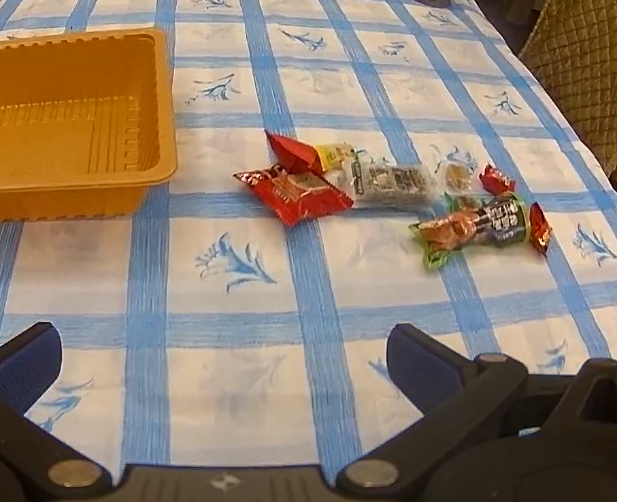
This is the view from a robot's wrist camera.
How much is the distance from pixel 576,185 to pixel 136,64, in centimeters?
Around 48.1 centimeters.
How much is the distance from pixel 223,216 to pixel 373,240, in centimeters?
Around 12.0 centimeters.
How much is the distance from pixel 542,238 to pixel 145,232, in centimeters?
Around 33.9 centimeters.
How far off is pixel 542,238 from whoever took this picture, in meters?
The depth is 0.423 meters.
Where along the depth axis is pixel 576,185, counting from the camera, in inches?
I'd estimate 19.9 inches.
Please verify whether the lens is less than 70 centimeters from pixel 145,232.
Yes.
